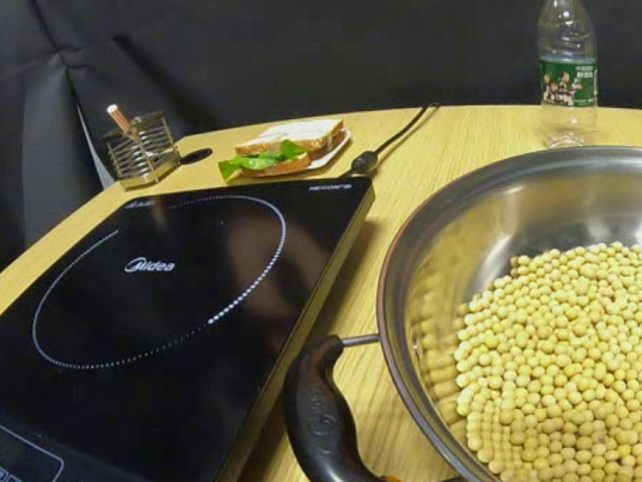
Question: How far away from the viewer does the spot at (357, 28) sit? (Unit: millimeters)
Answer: roughly 666 millimeters

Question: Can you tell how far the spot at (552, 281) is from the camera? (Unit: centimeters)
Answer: roughly 23.1 centimeters

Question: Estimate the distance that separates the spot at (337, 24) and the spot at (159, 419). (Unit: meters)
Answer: roughly 0.711 meters

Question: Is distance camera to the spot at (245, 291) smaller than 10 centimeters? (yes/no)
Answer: no

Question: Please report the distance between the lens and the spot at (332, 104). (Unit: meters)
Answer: roughly 0.771 meters

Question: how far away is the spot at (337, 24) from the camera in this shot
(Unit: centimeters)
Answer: roughly 67.1 centimeters

